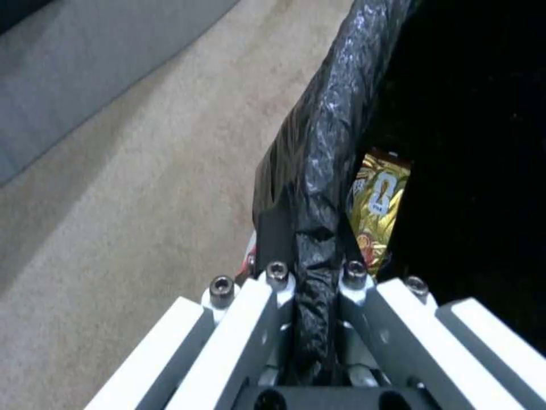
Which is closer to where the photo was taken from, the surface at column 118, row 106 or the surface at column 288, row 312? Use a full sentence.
Between the surface at column 118, row 106 and the surface at column 288, row 312, the lens is nearest to the surface at column 288, row 312.
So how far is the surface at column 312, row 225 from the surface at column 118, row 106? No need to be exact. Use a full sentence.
distance from the surface at column 312, row 225 to the surface at column 118, row 106 is roughly 60cm
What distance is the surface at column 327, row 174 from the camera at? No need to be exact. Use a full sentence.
The camera is separated from the surface at column 327, row 174 by 10cm.
